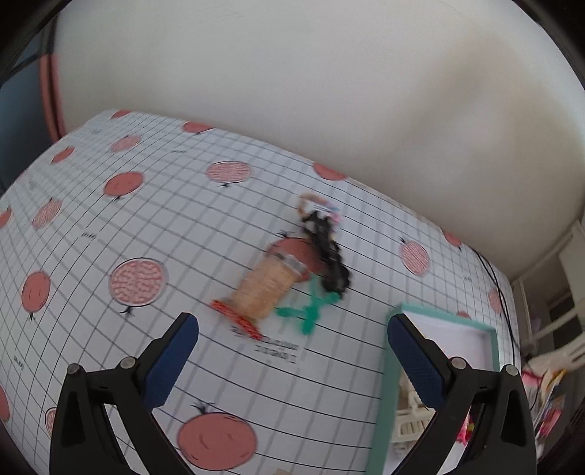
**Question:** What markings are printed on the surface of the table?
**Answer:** Reddish rounded shapes and hexagonal line drawings

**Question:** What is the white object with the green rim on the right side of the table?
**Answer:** It is an open container with several items inside.

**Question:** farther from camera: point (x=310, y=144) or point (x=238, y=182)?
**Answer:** point (x=310, y=144)

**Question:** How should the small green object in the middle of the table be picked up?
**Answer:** It should be grasped gently from above with the fingers nearly closed, taking care not to disturb the objects beside it.

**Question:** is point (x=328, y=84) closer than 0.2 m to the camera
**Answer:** no

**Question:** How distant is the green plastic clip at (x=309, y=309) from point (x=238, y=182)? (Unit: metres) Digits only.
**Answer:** 0.207

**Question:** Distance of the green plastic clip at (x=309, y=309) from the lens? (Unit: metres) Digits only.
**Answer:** 0.229

